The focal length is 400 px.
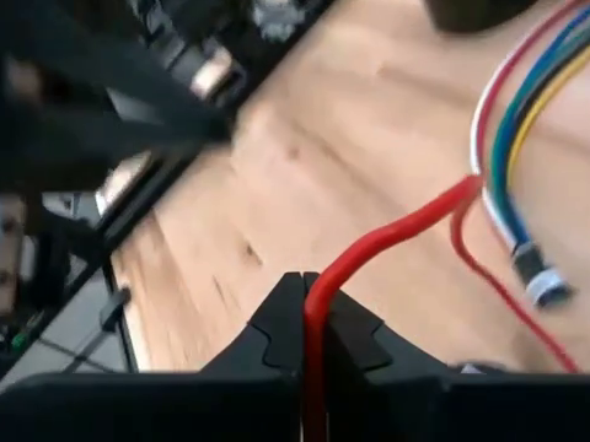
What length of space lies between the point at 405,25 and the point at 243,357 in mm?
457

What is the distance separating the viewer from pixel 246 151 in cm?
49.7

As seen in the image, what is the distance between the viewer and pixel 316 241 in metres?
0.368

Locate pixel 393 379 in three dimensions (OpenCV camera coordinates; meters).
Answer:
(0.014, 0.022, 0.056)

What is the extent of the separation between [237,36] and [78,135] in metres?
0.459

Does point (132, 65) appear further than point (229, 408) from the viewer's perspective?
Yes

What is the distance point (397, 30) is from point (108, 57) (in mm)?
410

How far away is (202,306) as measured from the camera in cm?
41.6

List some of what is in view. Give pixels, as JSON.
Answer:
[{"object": "red cord", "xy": [370, 251]}]

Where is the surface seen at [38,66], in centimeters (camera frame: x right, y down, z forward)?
(-6.9, -4.2, 10.3)

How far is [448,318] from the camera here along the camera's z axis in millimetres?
275

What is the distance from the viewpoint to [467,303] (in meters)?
0.272

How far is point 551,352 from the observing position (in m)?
0.235

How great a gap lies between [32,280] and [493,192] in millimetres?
283

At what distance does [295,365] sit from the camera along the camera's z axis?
0.060 meters

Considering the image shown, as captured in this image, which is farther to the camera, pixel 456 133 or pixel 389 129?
pixel 389 129

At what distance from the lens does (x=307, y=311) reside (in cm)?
8.2
